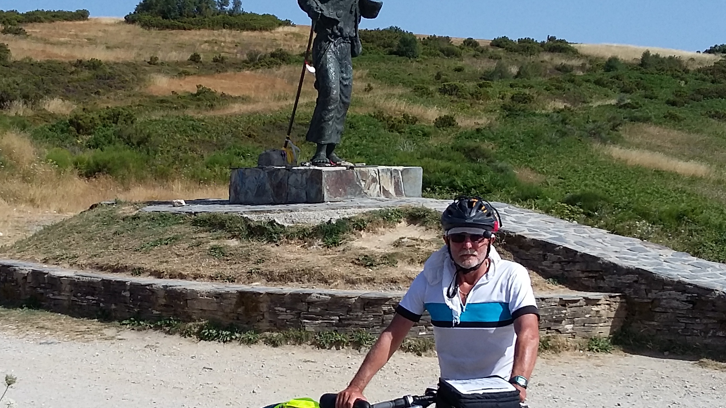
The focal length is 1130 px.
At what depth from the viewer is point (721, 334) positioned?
9558 millimetres

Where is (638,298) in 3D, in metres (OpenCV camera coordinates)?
(2.44, 0.84, 10.08)

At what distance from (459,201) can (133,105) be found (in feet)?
99.1

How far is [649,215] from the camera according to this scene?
1441 cm

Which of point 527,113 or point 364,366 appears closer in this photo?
point 364,366

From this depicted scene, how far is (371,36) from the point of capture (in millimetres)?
54100

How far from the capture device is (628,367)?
908 centimetres

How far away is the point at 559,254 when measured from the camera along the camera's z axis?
10728 mm

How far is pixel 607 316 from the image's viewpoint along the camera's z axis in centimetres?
993

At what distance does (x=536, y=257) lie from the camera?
10.9 metres

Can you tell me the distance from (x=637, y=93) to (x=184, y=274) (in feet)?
109

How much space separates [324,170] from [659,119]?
77.0ft

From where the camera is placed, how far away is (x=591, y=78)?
147 feet

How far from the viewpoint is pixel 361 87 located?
37220 millimetres

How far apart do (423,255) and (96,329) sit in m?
3.10

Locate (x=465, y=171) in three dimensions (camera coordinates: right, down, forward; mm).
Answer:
(1502, -471, 16657)

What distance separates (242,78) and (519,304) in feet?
121

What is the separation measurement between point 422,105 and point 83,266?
21978mm

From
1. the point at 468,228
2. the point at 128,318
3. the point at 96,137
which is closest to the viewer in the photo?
the point at 468,228

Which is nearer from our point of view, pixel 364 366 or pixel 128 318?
pixel 364 366

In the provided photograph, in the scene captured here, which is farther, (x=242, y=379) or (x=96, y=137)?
(x=96, y=137)

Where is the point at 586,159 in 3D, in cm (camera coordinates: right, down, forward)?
(463, -92, 2372)

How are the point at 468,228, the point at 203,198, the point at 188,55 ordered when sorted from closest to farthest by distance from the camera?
the point at 468,228 → the point at 203,198 → the point at 188,55
